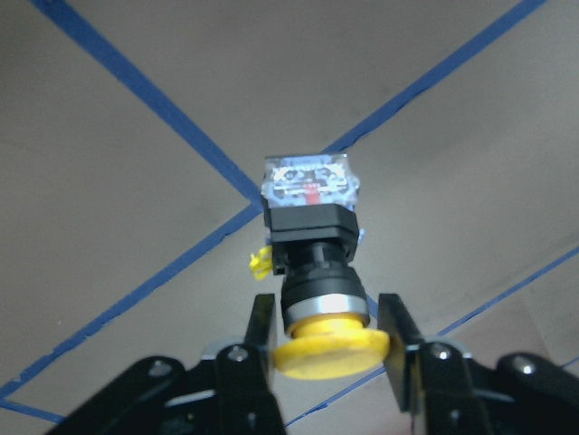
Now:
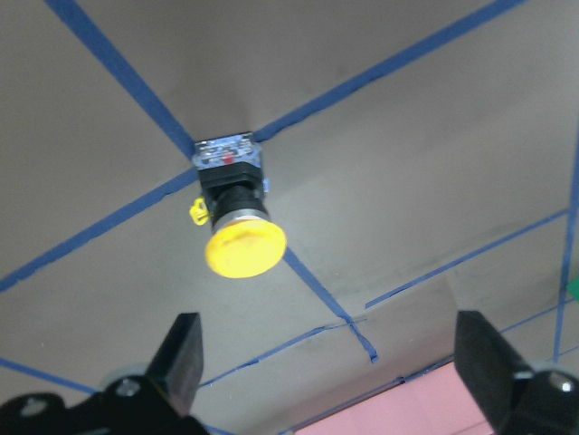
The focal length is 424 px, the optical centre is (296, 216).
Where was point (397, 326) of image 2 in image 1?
hidden
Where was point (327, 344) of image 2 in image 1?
hidden
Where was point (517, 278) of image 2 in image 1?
out of view
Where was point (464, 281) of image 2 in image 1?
[541, 299]
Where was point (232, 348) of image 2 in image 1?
[300, 393]
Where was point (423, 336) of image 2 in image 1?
hidden
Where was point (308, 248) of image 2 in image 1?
[373, 279]
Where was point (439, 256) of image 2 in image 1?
[512, 275]
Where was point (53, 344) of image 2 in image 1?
hidden
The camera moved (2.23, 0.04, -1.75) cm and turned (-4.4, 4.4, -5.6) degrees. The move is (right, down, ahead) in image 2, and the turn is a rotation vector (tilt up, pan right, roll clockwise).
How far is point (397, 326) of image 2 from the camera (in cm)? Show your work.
In image 1: hidden, so can't triangulate
Estimated depth ~ 51.7 cm
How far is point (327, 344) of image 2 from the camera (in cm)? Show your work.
In image 1: hidden, so can't triangulate
Estimated depth ~ 49.4 cm
